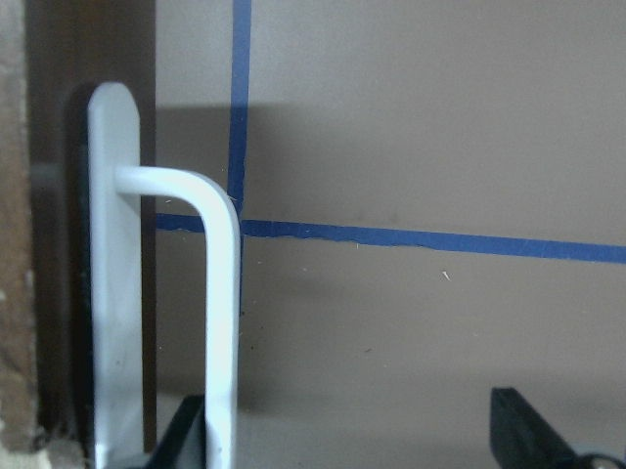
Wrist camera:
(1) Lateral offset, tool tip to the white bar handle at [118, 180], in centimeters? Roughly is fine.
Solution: Maybe 7cm to the left.
